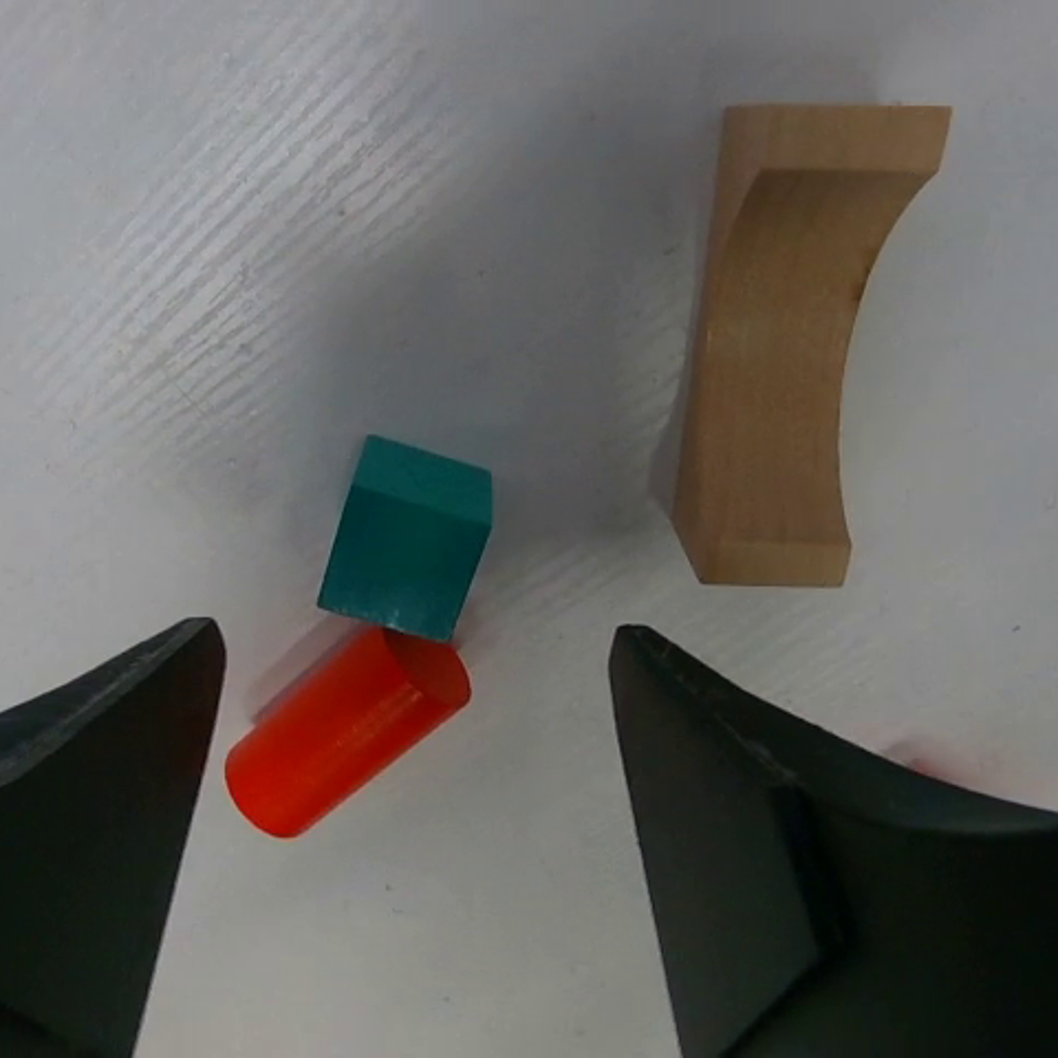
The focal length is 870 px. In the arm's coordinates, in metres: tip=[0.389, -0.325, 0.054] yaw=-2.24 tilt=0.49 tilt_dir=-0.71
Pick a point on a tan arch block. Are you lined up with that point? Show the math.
Tan arch block: at (810, 340)
Going straight down, the gripper lands at: (416, 633)
Gap right in the image ≈ 0.067 m
Gap up in the image ≈ 0.048 m
Image right, in the arm's axes = (cos(yaw), sin(yaw)) = (cos(-2.24), sin(-2.24)) = (-0.620, -0.784)
Image up, in the arm's axes = (-sin(yaw), cos(yaw)) = (0.784, -0.620)
Move = gap right × image right + gap up × image up = 0.067 × (-0.620, -0.784) + 0.048 × (0.784, -0.620) = (-0.004, -0.082) m
Target = tip + move = (0.389, -0.325) + (-0.004, -0.082) = (0.385, -0.407) m
Length of the move = √((-0.004)² + (-0.082)²) = 0.082 m
Lined up (within 0.02 m)? 0.082 ≥ 0.02, so no
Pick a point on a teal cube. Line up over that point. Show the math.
Teal cube: at (406, 532)
Going straight down, the gripper lands at: (416, 633)
Gap right in the image ≈ -0.001 m
Gap up in the image ≈ 0.019 m
Image right, in the arm's axes = (cos(yaw), sin(yaw)) = (cos(-2.24), sin(-2.24)) = (-0.620, -0.784)
Image up, in the arm's axes = (-sin(yaw), cos(yaw)) = (0.784, -0.620)
Move = gap right × image right + gap up × image up = -0.001 × (-0.620, -0.784) + 0.019 × (0.784, -0.620) = (0.016, -0.011) m
Target = tip + move = (0.389, -0.325) + (0.016, -0.011) = (0.405, -0.336) m
Length of the move = √(0.016² + (-0.011)²) = 0.019 m
Lined up already (within 0.02 m)? 0.019 < 0.02, so yes
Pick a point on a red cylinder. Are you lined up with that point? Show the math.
Red cylinder: at (349, 735)
Going straight down, the gripper lands at: (416, 633)
Gap right in the image ≈ -0.013 m
Gap up in the image ≈ -0.024 m
Image right, in the arm's axes = (cos(yaw), sin(yaw)) = (cos(-2.24), sin(-2.24)) = (-0.620, -0.784)
Image up, in the arm's axes = (-sin(yaw), cos(yaw)) = (0.784, -0.620)
Move = gap right × image right + gap up × image up = -0.013 × (-0.620, -0.784) + (-0.024) × (0.784, -0.620) = (-0.011, 0.025) m
Target = tip + move = (0.389, -0.325) + (-0.011, 0.025) = (0.378, -0.300) m
Length of the move = √((-0.011)² + 0.025²) = 0.027 m
Lined up (within 0.02 m)? 0.027 ≥ 0.02, so no
